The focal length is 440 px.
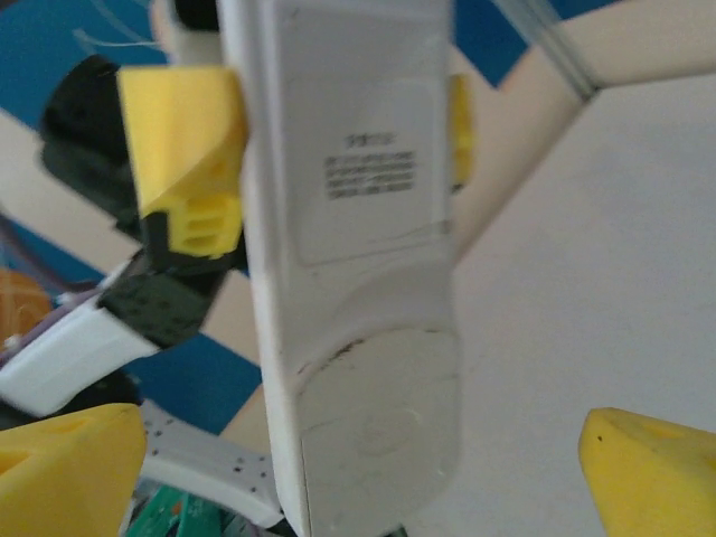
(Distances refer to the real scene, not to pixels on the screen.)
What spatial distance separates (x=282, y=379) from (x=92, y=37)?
0.700 meters

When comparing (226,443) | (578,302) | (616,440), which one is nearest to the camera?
(616,440)

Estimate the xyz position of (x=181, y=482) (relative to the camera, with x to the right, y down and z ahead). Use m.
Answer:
(-0.180, 0.222, 0.451)

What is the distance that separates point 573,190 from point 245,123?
2.193 ft

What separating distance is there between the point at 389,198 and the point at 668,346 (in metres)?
0.432

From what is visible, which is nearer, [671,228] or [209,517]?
[671,228]

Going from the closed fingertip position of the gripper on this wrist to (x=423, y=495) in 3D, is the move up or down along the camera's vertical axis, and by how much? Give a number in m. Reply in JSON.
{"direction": "down", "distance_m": 0.035}

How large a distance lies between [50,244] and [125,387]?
1.187ft

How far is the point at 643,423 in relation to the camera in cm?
8.1

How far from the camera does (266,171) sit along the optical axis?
0.300ft

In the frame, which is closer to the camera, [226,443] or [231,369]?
[226,443]

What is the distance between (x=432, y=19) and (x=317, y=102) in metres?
0.036

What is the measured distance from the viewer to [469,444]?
20.82 inches

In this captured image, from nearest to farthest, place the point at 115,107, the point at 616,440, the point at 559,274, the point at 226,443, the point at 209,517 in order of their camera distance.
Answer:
the point at 616,440 < the point at 115,107 < the point at 226,443 < the point at 559,274 < the point at 209,517

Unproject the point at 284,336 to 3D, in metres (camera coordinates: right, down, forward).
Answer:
(-0.016, 0.015, 0.100)

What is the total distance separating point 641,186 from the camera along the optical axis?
55.5 cm

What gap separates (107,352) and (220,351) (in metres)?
0.436

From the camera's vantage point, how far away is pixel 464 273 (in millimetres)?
749

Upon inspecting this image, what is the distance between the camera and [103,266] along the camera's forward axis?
69.3 cm

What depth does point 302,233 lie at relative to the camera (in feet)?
0.318

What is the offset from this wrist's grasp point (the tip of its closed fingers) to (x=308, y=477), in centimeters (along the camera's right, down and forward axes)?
(-1.3, 1.9, 1.7)

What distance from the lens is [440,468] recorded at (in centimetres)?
13.3

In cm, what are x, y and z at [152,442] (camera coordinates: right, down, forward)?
(-20.6, 17.6, 44.2)

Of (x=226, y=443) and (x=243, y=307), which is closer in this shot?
(x=226, y=443)

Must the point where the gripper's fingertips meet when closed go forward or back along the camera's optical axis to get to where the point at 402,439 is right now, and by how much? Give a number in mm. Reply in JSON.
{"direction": "forward", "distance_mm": 29}

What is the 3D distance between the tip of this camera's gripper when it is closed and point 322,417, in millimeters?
18

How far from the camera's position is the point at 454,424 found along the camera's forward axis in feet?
0.433
